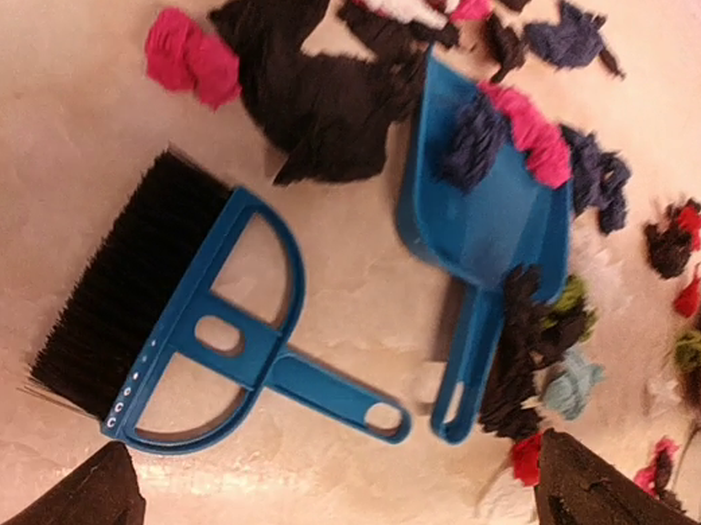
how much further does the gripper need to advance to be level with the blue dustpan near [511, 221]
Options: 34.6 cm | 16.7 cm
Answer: 16.7 cm
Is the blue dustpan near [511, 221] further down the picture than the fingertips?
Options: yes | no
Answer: no
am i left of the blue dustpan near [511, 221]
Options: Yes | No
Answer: Yes
